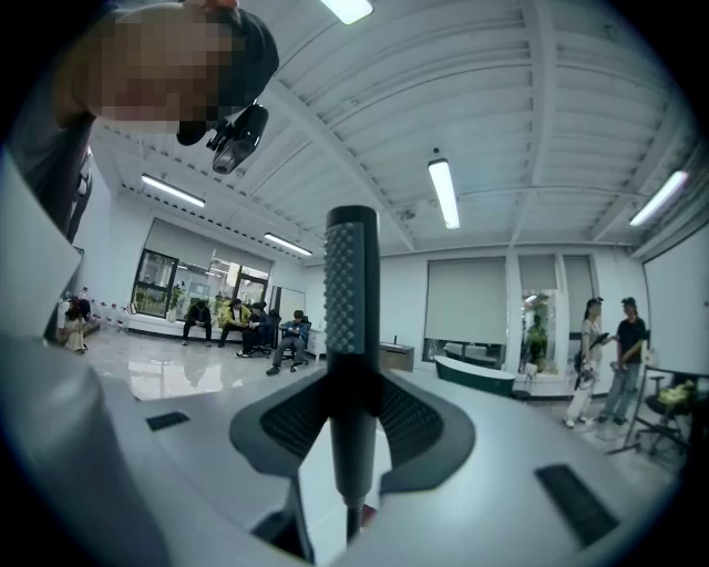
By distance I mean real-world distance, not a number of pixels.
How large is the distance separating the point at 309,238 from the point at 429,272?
260.7cm

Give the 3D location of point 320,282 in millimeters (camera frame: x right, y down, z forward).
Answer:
(-1054, -76, 4819)

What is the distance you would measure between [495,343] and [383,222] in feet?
9.52

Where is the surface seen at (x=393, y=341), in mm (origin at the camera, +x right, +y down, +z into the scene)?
(765, 1157, 3296)

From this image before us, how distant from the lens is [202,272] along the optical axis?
3.25 m

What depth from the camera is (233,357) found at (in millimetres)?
2707

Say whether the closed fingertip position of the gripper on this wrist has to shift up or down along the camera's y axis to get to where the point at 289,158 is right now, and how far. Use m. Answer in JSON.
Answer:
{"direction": "up", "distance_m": 1.527}

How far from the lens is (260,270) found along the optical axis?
443.2cm

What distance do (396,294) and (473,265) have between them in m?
1.66

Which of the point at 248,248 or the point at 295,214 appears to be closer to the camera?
the point at 295,214

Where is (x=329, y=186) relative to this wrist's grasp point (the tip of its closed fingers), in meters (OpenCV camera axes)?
(-0.358, -1.391, 1.937)

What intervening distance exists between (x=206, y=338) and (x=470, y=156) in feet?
17.89

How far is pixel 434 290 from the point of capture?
3.10m

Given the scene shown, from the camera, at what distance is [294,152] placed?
1.50 meters

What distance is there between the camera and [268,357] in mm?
3219

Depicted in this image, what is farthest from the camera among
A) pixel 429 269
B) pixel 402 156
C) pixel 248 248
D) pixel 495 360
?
pixel 248 248

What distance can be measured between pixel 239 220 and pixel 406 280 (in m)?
3.85

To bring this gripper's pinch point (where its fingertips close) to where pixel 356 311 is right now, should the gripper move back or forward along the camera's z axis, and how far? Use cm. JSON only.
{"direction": "back", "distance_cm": 2.3}

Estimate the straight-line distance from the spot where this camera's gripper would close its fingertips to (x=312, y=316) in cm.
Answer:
484.0

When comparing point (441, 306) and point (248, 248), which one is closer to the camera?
point (441, 306)

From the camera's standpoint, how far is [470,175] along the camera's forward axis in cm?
147.7

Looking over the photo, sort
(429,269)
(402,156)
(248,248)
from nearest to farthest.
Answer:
(402,156) → (429,269) → (248,248)

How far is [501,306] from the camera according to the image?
7.804 ft

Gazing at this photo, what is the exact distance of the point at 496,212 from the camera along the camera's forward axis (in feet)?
6.18

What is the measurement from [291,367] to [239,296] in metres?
2.64

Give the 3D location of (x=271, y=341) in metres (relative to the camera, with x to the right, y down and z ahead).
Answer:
(-2.200, 1.459, 3.947)

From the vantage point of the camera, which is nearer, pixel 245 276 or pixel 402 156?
pixel 402 156
